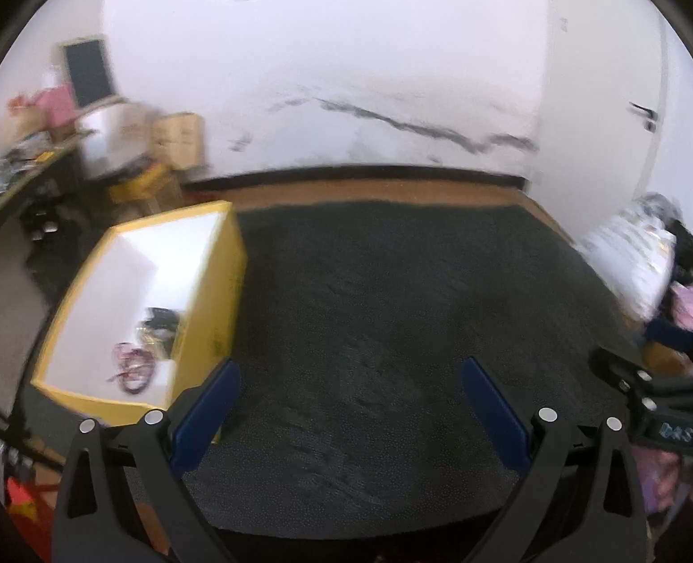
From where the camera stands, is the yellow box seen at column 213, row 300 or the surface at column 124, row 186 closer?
The yellow box seen at column 213, row 300 is nearer.
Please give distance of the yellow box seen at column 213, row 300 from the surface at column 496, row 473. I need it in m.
I get 0.362 m.
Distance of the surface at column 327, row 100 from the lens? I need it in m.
The surface at column 327, row 100 sits about 1.316 m away.
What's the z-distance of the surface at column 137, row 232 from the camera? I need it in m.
Close to 0.360 m.
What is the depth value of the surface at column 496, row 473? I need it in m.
The surface at column 496, row 473 sits about 0.198 m away.
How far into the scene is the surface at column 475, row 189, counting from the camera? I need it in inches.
The surface at column 475, row 189 sits about 64.9 in away.
